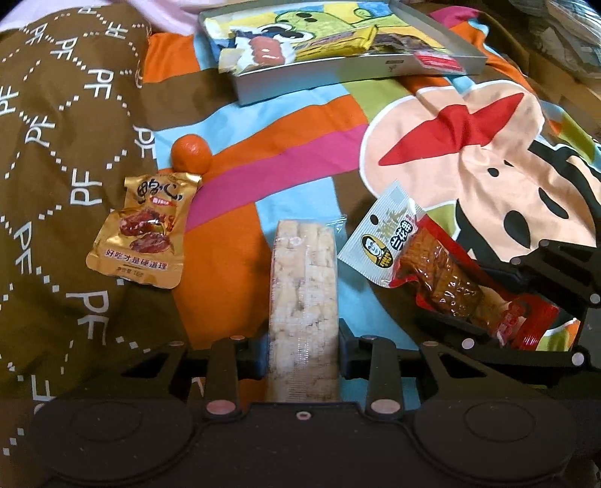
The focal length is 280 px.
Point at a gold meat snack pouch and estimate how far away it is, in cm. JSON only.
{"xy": [141, 233], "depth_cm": 15.9}
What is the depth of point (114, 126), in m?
0.167
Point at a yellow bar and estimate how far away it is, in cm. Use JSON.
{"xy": [338, 41], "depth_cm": 20.8}
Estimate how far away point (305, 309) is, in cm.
13.1
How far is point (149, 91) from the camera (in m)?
0.216
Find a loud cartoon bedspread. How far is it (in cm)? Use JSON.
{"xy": [301, 143], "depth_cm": 21.6}
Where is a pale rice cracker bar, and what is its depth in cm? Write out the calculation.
Position in the image: (303, 300)
Endpoints: (270, 310), (338, 311)
Span in the image = √((338 − 270)² + (311 − 310)²) = 68 px
True span ≈ 3.2 cm
Distance = focal length × true span / span in the image = 280 × 3.2 / 68 = 13.2 cm
